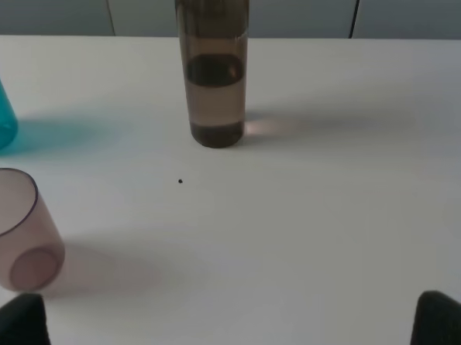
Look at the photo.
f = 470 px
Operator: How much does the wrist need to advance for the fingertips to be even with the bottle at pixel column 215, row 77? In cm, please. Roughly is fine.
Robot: 35 cm.
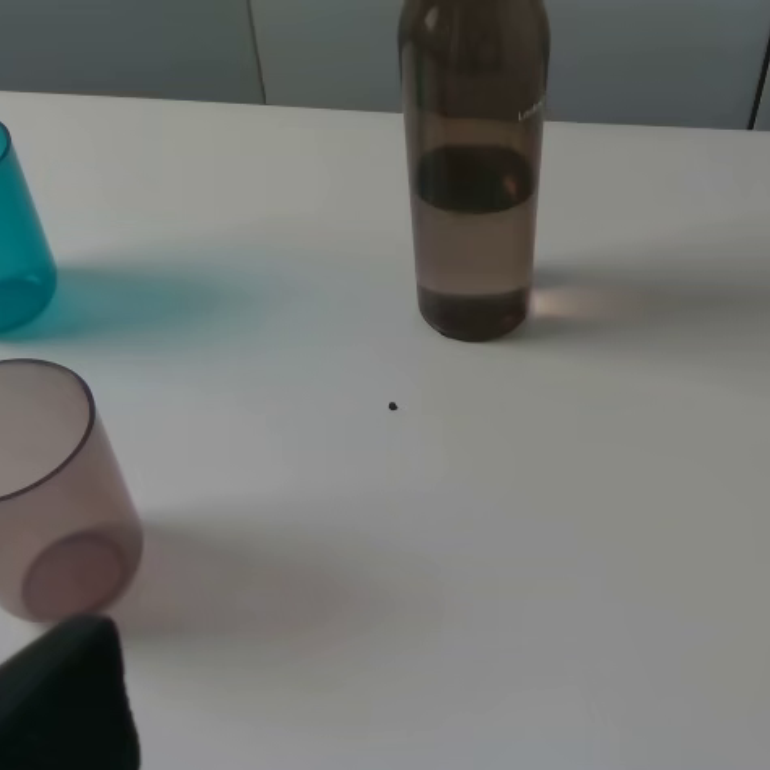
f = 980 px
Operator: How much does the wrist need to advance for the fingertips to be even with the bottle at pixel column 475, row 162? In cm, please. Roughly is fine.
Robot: 34 cm.
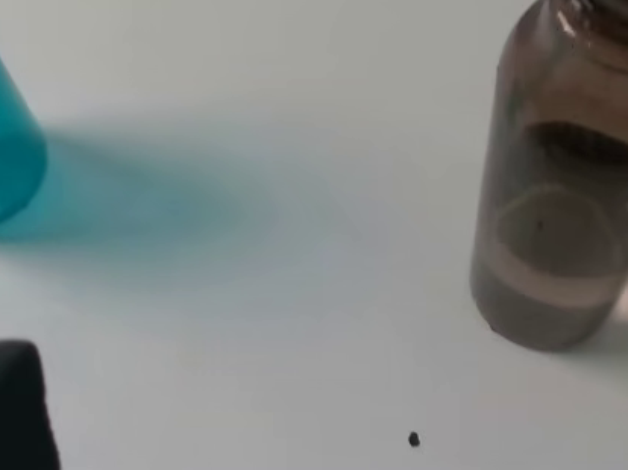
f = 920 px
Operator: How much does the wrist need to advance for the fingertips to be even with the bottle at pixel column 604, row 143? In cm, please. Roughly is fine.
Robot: 13 cm.
